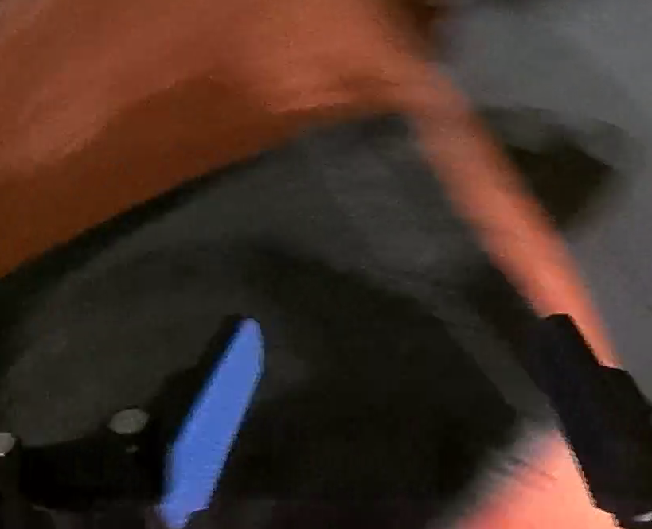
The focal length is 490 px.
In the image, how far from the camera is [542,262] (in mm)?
240

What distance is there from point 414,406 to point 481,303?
0.06 m

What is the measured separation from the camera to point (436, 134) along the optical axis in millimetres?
277

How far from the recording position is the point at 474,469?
212mm

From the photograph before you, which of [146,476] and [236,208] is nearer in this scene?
[146,476]

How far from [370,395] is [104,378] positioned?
0.490ft

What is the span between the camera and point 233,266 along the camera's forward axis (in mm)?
266

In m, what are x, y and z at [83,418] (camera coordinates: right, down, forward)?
(-0.142, 0.092, 0.251)

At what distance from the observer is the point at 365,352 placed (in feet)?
0.79

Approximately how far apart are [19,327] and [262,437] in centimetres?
18.1

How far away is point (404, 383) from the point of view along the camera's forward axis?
232 millimetres

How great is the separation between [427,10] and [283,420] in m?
0.66

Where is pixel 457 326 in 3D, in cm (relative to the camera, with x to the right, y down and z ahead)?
(6.4, 3.2, 23.5)

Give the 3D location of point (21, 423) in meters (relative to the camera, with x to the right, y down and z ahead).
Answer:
(-0.194, 0.106, 0.255)

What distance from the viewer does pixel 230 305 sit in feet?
0.85

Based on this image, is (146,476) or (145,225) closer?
(146,476)

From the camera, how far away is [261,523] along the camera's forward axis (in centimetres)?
22.2

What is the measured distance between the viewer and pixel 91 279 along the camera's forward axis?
0.28m

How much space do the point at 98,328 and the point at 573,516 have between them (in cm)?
27.4

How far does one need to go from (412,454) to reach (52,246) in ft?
0.84
